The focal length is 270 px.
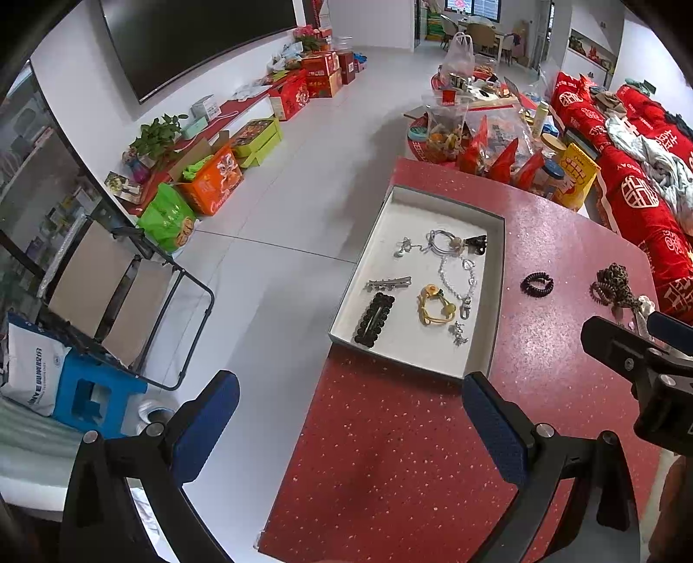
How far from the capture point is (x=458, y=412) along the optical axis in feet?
0.989

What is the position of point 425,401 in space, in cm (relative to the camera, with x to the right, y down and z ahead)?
(9.7, 13.5, 31.3)

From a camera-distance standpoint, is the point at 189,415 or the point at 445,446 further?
the point at 445,446

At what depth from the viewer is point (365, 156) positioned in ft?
4.670

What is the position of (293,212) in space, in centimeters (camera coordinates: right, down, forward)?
(-27.2, -40.8, 124.6)

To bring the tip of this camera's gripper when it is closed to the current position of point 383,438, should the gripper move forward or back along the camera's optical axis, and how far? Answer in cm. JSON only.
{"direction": "forward", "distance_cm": 16.6}

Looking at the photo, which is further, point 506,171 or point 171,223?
point 171,223

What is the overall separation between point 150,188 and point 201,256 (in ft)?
1.629

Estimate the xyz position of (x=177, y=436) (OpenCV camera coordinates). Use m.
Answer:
(-0.052, 0.043, 0.061)

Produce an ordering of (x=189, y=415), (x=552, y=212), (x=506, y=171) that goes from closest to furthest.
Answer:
(x=189, y=415)
(x=552, y=212)
(x=506, y=171)

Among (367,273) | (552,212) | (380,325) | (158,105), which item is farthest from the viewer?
(158,105)

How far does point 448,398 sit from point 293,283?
0.848 meters

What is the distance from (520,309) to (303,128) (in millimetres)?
1895

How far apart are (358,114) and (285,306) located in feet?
5.328

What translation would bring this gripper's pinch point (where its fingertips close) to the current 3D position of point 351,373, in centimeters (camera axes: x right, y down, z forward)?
(0.3, 6.7, 20.9)

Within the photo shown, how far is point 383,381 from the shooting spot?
1.085 ft

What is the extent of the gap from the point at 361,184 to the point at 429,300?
1101 mm

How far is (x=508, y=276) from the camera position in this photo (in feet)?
1.259

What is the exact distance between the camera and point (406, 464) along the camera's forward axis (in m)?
0.278

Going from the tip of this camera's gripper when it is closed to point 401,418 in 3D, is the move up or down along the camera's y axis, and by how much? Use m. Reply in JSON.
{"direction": "down", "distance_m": 0.119}

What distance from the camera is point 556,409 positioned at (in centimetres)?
27.8

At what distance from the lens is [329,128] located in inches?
63.99

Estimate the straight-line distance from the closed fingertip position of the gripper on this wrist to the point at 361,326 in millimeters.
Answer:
226

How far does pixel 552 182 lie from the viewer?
24.66 inches

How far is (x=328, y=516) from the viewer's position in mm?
252

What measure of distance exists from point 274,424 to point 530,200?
99.2cm

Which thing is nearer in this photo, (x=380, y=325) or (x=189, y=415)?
(x=189, y=415)
